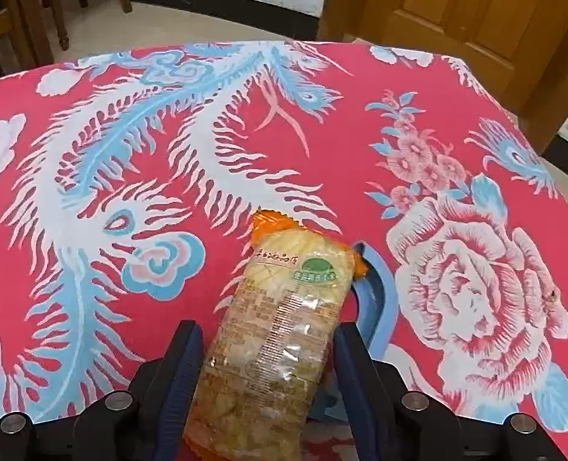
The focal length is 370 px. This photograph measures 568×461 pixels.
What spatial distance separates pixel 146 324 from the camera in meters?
0.139

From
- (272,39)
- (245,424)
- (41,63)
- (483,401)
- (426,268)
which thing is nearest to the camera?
(245,424)

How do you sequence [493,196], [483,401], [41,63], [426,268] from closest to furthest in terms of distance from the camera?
[483,401] → [426,268] → [493,196] → [41,63]

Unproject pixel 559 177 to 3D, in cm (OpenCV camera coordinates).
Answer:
(105.4, -20.6, 111.7)

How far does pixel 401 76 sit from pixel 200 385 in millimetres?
266

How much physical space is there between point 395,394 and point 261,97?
197 millimetres

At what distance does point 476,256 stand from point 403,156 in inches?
2.89

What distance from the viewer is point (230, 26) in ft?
4.488

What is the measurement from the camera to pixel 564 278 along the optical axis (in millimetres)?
179

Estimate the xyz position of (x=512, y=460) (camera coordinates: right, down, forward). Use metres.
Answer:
(0.048, 0.047, 0.054)

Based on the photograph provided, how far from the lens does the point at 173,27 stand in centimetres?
133.1

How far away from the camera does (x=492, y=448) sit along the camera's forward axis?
0.207 feet

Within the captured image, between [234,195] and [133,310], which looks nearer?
[133,310]

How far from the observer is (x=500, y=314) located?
0.525 feet

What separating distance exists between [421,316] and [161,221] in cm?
12.7

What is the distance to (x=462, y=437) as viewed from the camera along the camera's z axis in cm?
6.8

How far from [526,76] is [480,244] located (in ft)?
4.710

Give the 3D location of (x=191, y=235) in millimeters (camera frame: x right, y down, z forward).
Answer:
(-42, 2, 164)

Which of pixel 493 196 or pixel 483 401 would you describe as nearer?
pixel 483 401

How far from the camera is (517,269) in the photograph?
0.177 metres

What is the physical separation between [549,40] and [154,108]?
148.3 cm

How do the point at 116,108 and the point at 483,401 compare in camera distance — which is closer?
the point at 483,401

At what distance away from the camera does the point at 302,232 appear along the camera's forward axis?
0.147 metres
